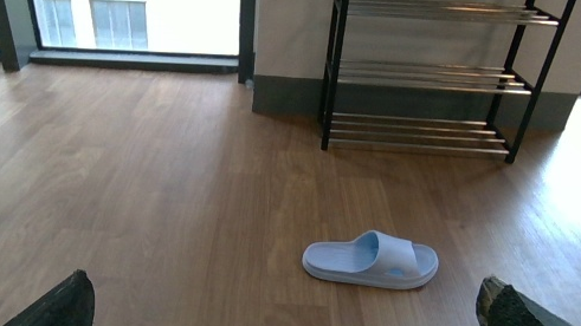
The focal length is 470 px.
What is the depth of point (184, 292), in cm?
79.6
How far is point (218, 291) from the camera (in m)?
0.800
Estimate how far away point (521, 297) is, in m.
0.089
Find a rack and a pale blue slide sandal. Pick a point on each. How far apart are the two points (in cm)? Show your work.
Rack: at (466, 137), depth ≈ 128.8 cm
Pale blue slide sandal: at (379, 259), depth ≈ 77.2 cm
Gap in the image plane ≈ 47.1 cm
Depth gap = 128.8 - 77.2 = 51.6 cm
Total distance = sqrt(gap in the image plane^2 + depth gap^2) = sqrt(47.1^2 + 51.6^2) = 69.9 cm
